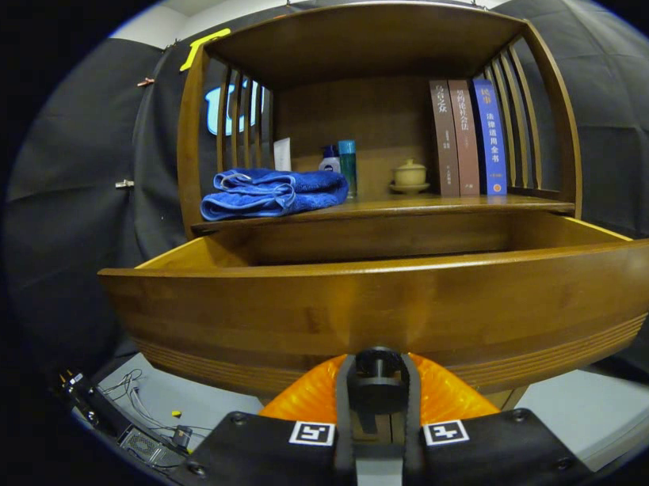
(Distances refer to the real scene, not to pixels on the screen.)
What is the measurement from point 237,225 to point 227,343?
0.663 ft

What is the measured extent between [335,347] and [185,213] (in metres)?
0.31

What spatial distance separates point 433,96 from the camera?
379mm

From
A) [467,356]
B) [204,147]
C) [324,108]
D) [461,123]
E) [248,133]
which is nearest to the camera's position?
[467,356]

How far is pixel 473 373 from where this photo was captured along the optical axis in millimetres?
125

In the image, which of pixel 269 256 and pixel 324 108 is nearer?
pixel 269 256

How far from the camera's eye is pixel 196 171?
34.7 centimetres

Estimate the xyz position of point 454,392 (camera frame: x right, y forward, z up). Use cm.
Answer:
(5.1, 8.2, -7.4)

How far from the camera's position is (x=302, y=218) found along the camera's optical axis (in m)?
0.31

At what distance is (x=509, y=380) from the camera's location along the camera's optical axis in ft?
0.39

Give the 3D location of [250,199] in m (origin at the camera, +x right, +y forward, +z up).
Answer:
(-0.098, 0.323, 0.064)

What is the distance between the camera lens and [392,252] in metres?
0.41

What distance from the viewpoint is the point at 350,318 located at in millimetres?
133

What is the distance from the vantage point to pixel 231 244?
0.40 meters

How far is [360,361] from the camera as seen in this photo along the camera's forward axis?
0.12 metres

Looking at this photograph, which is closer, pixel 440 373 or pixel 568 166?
pixel 440 373

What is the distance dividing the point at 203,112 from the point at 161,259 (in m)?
1.05

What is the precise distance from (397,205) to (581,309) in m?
0.24

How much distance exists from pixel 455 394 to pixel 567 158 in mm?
350

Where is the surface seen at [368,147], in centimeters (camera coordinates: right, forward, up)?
(9.7, 58.4, 26.6)

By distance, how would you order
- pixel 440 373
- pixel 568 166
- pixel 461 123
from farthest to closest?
pixel 461 123, pixel 568 166, pixel 440 373

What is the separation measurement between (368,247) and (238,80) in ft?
1.57

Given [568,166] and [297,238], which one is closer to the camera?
[568,166]
